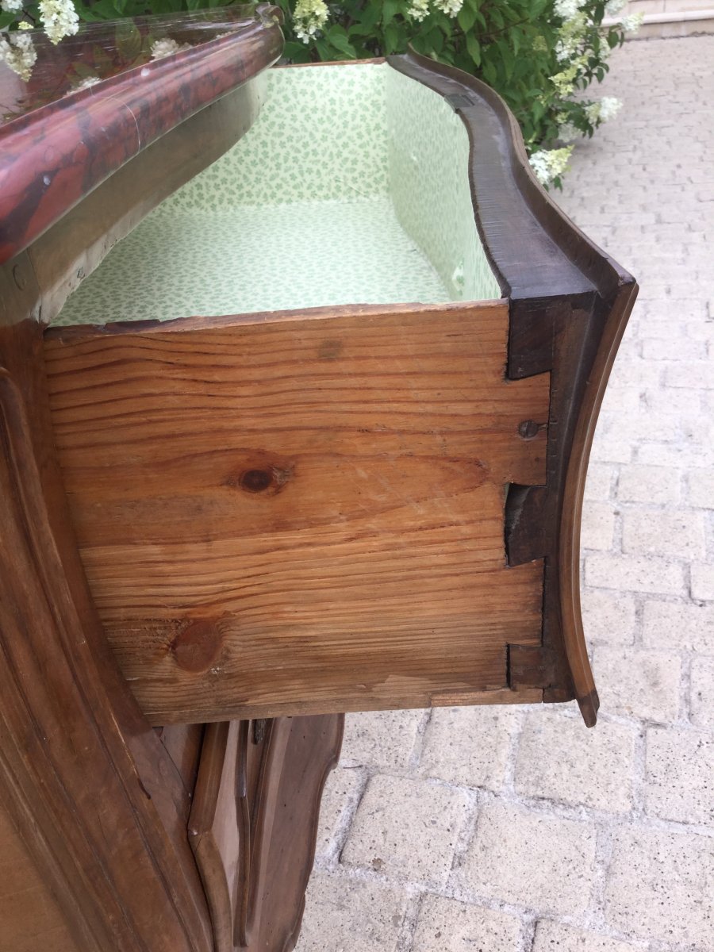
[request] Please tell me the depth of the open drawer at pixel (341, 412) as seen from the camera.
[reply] 623 millimeters.
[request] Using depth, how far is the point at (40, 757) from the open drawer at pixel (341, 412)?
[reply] 214 millimeters.
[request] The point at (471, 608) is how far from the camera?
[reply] 689 millimeters.
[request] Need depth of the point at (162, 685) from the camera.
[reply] 691 millimeters.
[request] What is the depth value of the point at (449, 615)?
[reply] 691 millimeters.
